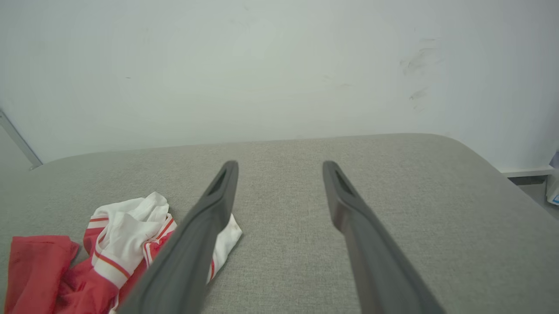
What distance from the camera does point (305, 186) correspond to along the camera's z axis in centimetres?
33.6

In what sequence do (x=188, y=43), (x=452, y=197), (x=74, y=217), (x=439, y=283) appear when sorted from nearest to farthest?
(x=439, y=283) → (x=452, y=197) → (x=74, y=217) → (x=188, y=43)

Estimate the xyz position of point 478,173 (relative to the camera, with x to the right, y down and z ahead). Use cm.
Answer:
(32.8, 3.1, 33.6)

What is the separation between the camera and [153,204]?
0.997 ft

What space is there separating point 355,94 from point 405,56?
153mm

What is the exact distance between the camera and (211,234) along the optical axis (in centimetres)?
7.3

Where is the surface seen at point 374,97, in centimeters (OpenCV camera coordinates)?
(27.9, -16.8, 61.4)

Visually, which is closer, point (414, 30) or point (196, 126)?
point (414, 30)

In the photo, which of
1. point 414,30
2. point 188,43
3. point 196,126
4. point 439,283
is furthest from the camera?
point 196,126

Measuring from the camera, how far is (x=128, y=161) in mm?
494

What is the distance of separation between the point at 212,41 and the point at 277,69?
0.630 feet

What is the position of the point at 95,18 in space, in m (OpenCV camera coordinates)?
(-0.514, -0.384, 0.567)

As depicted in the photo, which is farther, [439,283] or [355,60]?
[355,60]

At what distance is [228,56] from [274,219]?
49.4cm

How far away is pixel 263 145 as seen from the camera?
0.487 m

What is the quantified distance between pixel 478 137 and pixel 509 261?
611 millimetres

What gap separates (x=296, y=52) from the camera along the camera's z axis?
1.879ft

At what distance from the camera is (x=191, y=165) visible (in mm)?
433

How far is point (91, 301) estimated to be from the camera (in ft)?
0.603

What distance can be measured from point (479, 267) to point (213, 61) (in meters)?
0.676

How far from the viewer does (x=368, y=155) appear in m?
0.397

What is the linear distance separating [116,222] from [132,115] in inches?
24.26
